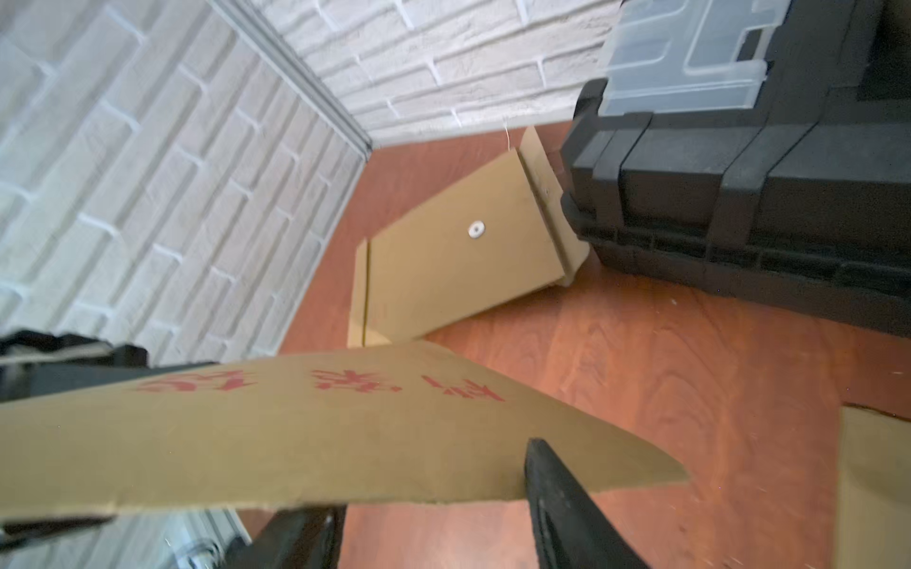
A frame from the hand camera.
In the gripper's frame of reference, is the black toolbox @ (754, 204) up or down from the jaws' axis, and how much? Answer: up by 1.8 inches
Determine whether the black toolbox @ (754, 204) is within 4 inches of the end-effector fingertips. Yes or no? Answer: no
